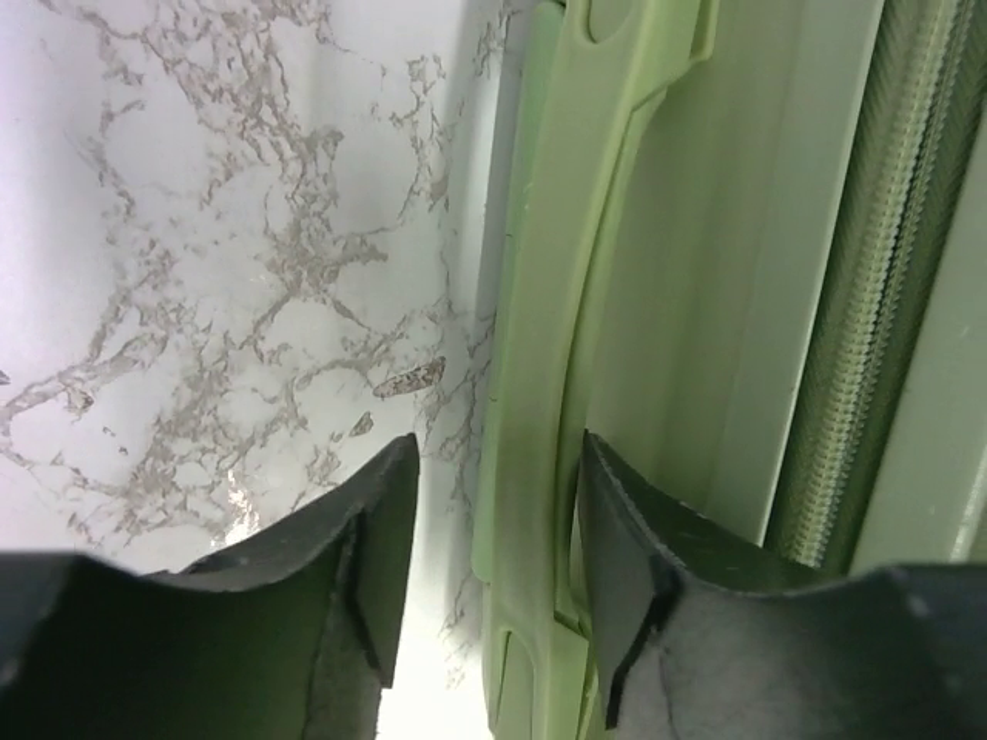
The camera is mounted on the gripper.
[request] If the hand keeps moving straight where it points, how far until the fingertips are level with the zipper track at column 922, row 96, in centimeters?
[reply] 0.8 centimeters
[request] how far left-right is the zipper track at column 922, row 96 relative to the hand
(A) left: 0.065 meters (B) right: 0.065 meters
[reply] (B)
